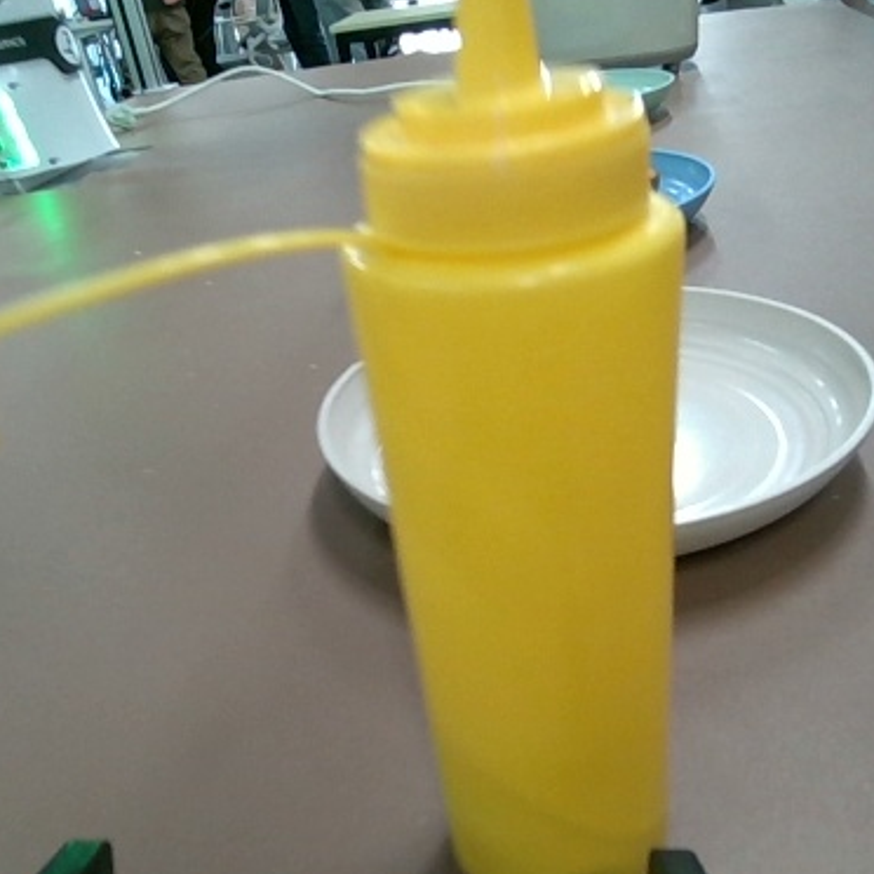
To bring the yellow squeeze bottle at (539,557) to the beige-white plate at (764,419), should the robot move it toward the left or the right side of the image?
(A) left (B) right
B
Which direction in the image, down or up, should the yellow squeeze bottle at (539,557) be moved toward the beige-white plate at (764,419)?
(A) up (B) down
A
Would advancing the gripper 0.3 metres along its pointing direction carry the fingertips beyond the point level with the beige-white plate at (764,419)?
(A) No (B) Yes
B
